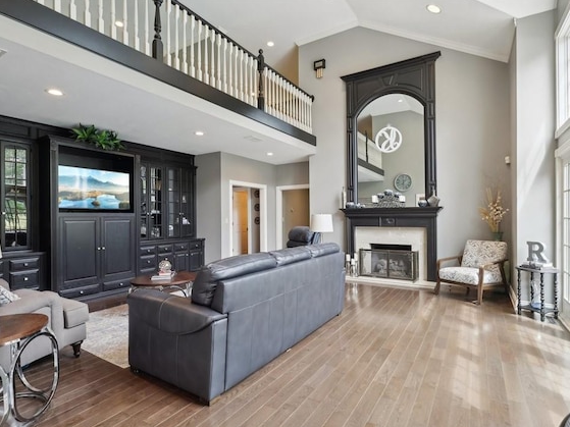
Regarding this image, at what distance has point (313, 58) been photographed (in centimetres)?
674

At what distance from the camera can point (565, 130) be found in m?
3.39

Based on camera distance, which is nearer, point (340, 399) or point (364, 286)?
point (340, 399)

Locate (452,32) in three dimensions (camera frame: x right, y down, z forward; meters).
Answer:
(2.65, -2.87, 4.85)

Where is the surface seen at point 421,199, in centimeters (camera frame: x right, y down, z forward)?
(244, -26, 548)

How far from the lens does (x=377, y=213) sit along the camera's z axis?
5.83m

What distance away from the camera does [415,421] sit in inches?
72.8

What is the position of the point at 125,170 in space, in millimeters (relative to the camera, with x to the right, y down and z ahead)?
(-2821, -762, 5590)

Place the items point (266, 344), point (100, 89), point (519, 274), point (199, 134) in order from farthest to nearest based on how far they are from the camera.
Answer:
point (199, 134) > point (519, 274) > point (100, 89) > point (266, 344)

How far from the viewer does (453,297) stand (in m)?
4.72

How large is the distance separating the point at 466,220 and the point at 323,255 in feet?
10.5

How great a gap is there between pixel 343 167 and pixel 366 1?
287cm

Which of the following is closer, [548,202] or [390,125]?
[548,202]

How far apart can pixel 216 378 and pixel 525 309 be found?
3.74 metres

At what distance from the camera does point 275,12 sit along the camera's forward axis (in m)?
5.86

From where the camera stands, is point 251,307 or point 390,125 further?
point 390,125

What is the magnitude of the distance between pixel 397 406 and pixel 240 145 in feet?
16.0

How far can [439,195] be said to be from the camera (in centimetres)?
534

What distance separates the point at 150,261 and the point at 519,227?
5821 mm

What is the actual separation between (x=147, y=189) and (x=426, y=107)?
5.36 m

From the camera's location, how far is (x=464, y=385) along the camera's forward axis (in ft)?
7.27

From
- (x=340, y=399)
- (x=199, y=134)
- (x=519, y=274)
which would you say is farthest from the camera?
(x=199, y=134)

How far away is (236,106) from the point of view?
4.50 m
